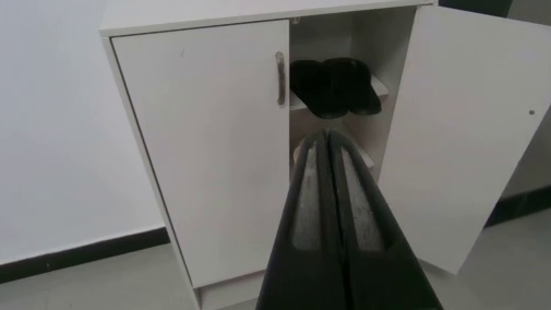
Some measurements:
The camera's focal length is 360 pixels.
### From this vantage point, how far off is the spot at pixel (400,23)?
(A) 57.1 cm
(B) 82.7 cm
A

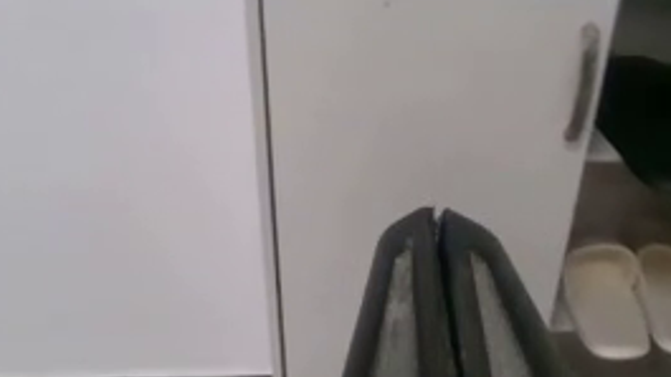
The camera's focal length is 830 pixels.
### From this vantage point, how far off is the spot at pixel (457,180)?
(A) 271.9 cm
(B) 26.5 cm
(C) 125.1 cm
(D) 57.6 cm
D

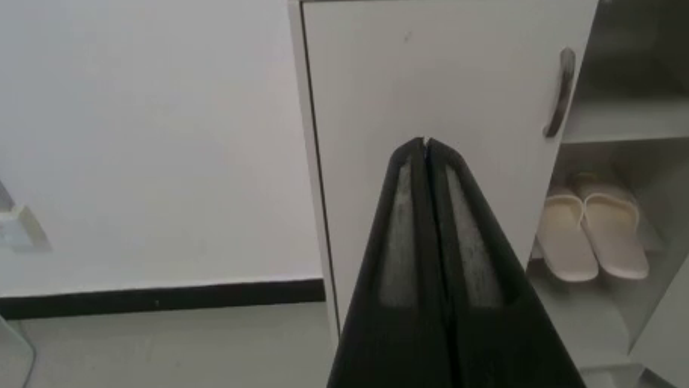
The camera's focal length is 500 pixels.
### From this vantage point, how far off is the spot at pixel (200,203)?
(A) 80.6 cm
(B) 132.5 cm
A

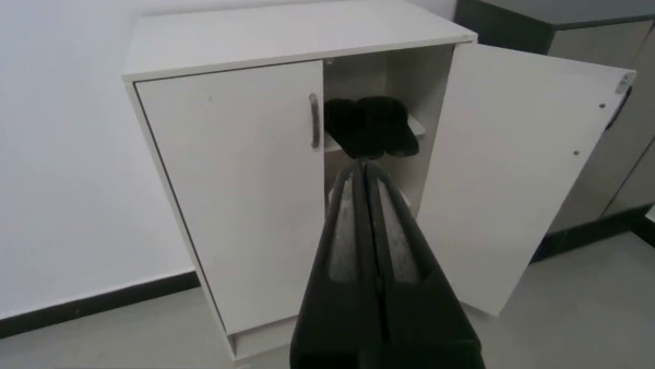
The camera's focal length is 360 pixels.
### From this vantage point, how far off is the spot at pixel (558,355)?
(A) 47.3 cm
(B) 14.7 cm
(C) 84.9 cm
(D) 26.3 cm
C

